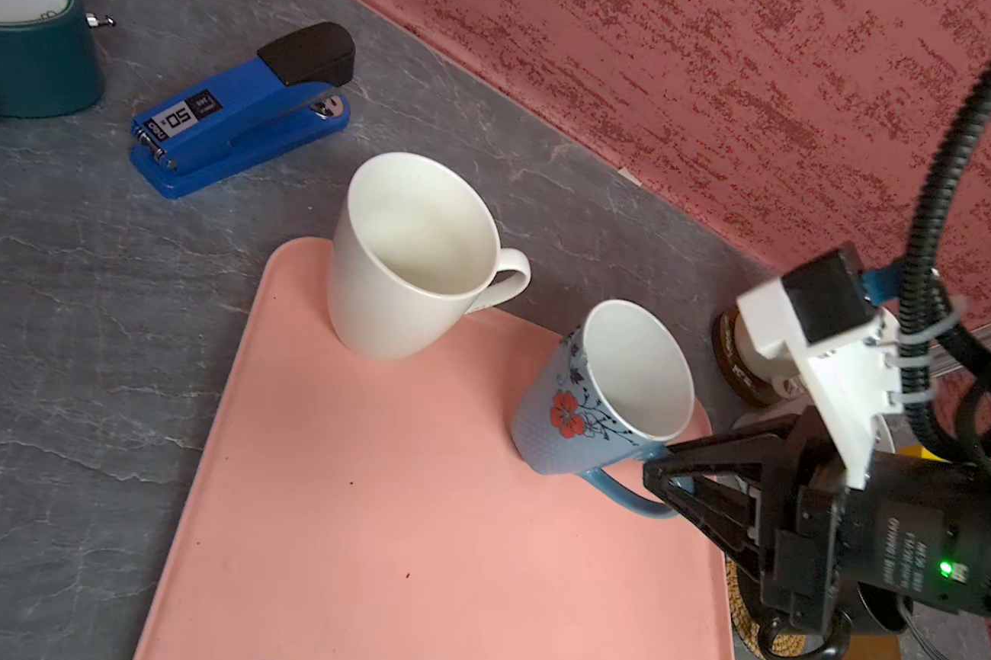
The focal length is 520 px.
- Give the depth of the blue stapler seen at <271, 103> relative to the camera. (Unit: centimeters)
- That's 31.7 centimeters.
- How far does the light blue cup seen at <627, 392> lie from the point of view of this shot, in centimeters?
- Estimated at 33.4 centimeters.
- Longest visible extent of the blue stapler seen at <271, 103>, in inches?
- That's around 5.7 inches.
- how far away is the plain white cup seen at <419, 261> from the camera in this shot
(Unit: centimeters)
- The camera is 32.0 centimeters from the plain white cup seen at <419, 261>.
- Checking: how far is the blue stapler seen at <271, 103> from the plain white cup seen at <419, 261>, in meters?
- approx 0.128 meters
